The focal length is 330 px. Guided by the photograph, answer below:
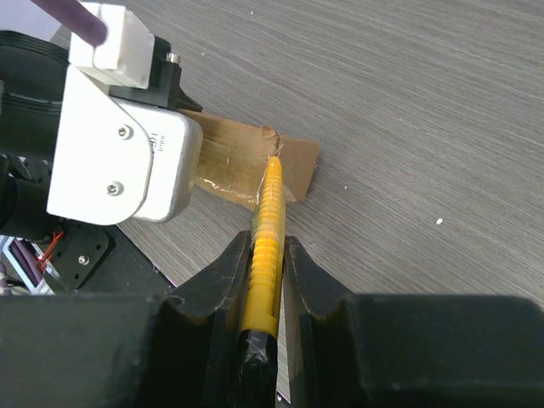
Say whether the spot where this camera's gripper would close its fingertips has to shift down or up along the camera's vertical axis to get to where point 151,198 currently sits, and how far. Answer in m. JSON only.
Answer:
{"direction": "up", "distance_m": 0.020}

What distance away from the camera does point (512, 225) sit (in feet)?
0.81

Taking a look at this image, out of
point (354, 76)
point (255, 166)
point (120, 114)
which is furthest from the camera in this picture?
point (354, 76)

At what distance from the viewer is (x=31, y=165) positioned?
427 millimetres

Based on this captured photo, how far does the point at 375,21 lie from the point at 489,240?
23.2 cm

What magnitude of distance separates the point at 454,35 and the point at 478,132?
9.8cm

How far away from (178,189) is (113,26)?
55mm

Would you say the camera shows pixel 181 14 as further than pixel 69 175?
Yes

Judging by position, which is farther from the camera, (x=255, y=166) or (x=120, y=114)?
(x=255, y=166)

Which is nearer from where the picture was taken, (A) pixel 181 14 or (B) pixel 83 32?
(B) pixel 83 32

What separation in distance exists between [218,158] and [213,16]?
10.53 inches

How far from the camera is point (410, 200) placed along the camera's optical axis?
0.28 metres

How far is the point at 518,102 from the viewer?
0.27 m

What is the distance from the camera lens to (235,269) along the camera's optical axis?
0.325 ft

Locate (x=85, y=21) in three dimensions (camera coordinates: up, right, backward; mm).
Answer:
(48, -49, -86)

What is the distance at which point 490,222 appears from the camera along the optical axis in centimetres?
25.2

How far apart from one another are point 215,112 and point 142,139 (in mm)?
260

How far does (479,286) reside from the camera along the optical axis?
24.4 cm

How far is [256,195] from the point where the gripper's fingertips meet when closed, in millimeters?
76

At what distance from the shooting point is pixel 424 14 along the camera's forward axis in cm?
31.3

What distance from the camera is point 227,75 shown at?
1.216 feet

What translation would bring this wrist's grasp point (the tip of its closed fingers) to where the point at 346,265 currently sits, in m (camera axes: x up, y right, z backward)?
(-0.034, 0.064, -0.129)

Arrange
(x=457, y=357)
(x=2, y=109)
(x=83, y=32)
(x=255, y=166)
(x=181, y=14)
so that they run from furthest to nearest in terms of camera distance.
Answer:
1. (x=181, y=14)
2. (x=255, y=166)
3. (x=2, y=109)
4. (x=83, y=32)
5. (x=457, y=357)

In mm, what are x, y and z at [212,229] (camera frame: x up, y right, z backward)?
(-26, -59, -327)

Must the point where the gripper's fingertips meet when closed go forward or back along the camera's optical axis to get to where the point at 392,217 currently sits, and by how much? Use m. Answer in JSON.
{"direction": "forward", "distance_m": 0.127}

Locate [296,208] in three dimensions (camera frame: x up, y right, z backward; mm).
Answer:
(-5, 21, -305)

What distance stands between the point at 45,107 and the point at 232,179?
0.359 feet
